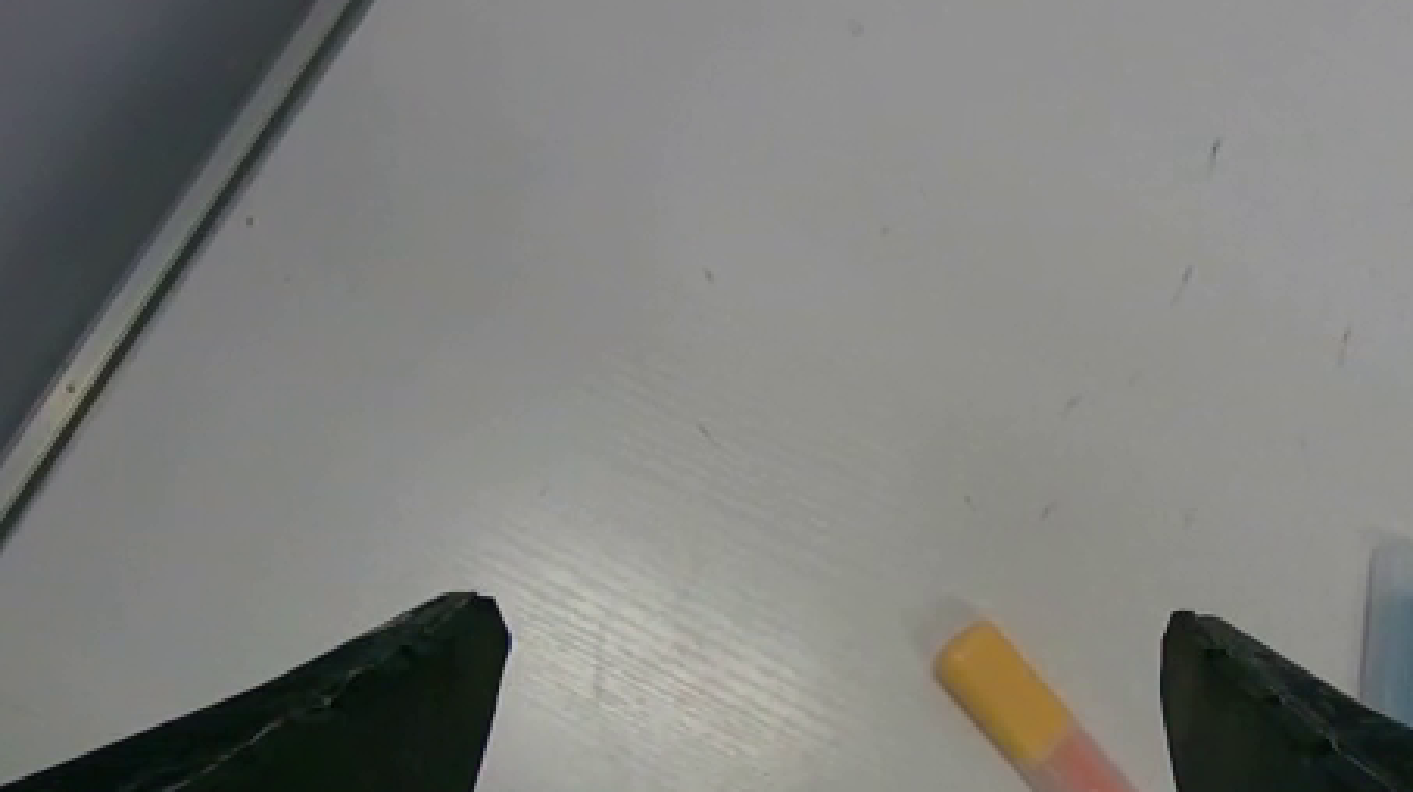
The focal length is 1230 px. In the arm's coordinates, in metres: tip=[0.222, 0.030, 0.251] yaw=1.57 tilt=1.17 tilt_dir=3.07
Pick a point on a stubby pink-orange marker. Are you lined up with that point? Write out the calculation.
Stubby pink-orange marker: at (980, 668)
Where the gripper would land, going straight down: (732, 765)
Gap right in the picture ≈ 0.075 m
Gap up in the picture ≈ 0.030 m
Picture right, in the arm's axes = (cos(yaw), sin(yaw)) = (cos(1.57), sin(1.57)) = (0.001, 1.000)
Picture up, in the arm's axes = (-sin(yaw), cos(yaw)) = (-1.000, 0.001)
Move = gap right * picture right + gap up * picture up = 0.075 * (0.001, 1.000) + 0.030 * (-1.000, 0.001) = (-0.030, 0.075) m
Target = tip + move = (0.222, 0.030) + (-0.030, 0.075) = (0.192, 0.105) m
Distance to move = sqrt((-0.030)^2 + 0.075^2) = 0.081 m
Lined up (within 0.02 m)? 0.081 >= 0.02, so no
